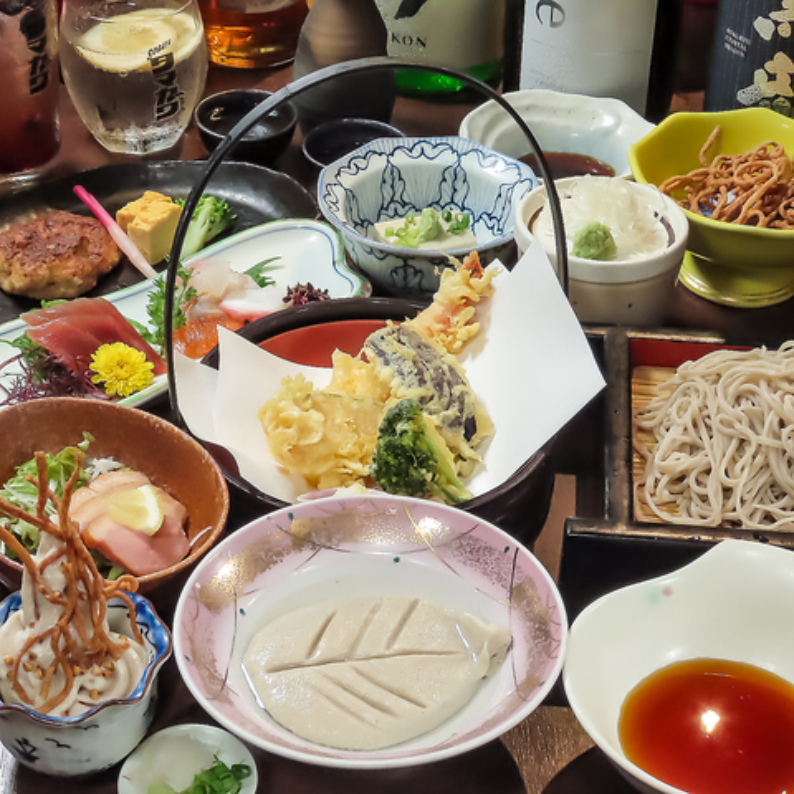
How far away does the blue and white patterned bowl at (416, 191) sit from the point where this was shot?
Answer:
78.9 centimeters
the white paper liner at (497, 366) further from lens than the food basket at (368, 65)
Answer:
yes
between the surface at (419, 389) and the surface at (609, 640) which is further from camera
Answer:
the surface at (419, 389)
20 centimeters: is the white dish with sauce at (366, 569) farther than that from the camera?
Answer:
yes
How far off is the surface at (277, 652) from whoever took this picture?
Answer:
53.4 centimeters
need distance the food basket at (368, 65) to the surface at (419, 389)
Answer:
14.6 centimeters
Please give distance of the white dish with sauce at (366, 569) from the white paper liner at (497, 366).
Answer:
14.3 centimeters
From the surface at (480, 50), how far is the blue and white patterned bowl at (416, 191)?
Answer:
22.1 centimeters
